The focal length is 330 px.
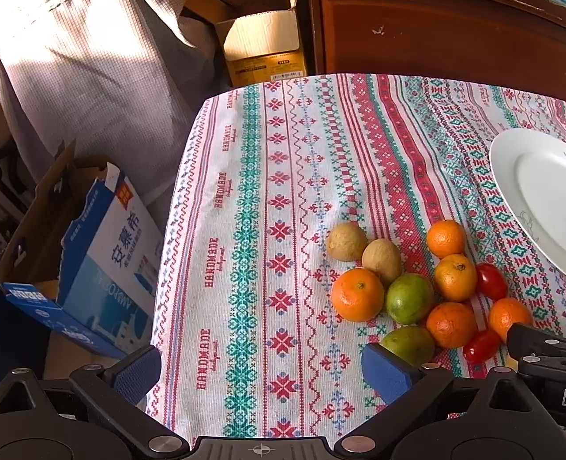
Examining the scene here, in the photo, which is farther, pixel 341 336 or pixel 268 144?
pixel 268 144

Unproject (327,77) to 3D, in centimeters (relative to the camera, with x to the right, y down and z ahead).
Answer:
(5.2, -17.6, 34.6)

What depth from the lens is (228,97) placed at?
35.8 centimetres

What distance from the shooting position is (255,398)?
0.173 meters

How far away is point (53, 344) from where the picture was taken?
541 mm

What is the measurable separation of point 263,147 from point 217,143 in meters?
0.047

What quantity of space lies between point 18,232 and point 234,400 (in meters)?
0.362

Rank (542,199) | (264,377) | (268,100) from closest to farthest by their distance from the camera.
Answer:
(264,377), (542,199), (268,100)

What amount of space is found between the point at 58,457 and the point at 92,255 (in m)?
0.408

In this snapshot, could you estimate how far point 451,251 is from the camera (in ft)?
0.670

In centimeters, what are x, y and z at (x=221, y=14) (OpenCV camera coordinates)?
(-11.0, -42.4, 53.4)

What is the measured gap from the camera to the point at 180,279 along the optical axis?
22.4 cm

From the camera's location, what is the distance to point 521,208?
227 mm

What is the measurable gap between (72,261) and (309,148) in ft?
1.015

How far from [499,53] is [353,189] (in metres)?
0.305

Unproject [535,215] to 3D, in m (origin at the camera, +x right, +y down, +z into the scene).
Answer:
(0.225, -0.021, 0.230)

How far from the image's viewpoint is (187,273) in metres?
0.226

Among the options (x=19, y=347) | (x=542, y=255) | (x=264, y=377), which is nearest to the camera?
(x=264, y=377)

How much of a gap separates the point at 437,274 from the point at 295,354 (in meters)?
0.106

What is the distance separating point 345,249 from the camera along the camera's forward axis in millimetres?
209

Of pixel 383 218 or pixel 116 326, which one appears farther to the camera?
pixel 116 326

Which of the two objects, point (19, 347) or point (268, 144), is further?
point (19, 347)

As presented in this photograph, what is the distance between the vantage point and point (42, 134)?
1.314 ft
